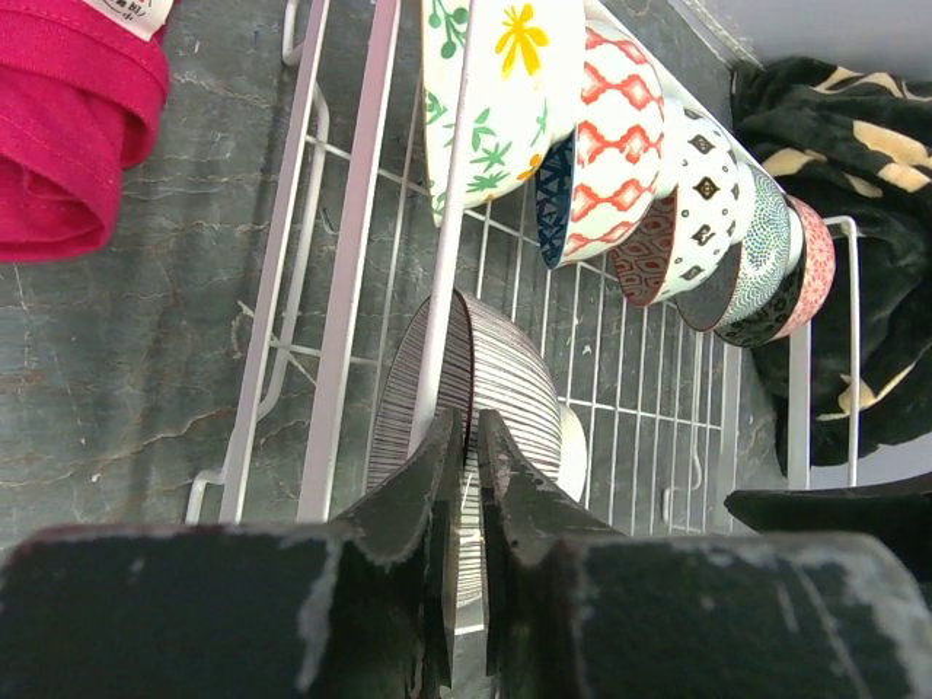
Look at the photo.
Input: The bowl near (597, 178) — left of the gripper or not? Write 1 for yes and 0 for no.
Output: 0
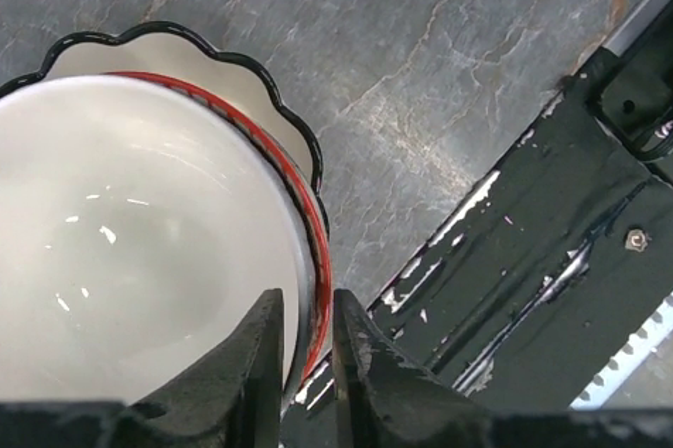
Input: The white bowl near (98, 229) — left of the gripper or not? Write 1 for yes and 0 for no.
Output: 1
